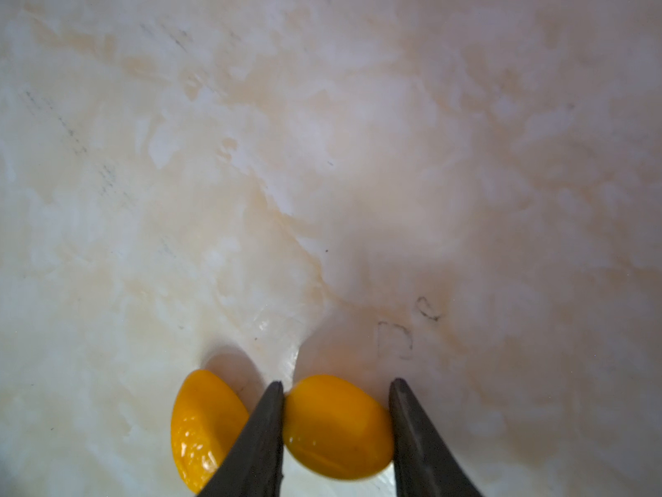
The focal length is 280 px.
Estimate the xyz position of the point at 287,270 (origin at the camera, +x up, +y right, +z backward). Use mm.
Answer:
(-7, -16, -107)

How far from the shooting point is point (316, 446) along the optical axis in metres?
0.081

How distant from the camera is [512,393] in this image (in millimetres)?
91

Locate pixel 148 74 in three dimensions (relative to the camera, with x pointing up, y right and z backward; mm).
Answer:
(69, -77, -117)

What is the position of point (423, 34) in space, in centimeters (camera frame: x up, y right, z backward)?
(6.8, 3.2, -9.1)

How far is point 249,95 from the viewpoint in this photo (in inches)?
4.21

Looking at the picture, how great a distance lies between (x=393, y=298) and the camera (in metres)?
0.098

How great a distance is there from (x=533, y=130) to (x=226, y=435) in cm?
13.5

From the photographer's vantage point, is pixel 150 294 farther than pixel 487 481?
Yes

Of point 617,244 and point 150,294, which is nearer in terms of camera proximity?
point 617,244

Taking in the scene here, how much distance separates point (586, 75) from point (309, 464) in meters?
0.137

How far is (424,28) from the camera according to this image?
0.091 m

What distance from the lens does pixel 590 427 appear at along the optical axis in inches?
3.38

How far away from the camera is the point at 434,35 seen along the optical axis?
3.56 inches

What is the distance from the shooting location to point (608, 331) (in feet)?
0.274

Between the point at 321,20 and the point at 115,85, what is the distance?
0.307 feet

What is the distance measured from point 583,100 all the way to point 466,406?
0.098 m

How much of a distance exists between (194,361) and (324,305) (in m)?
0.060

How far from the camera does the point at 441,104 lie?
3.59 inches

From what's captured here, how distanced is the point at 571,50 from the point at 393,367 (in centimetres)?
11.1
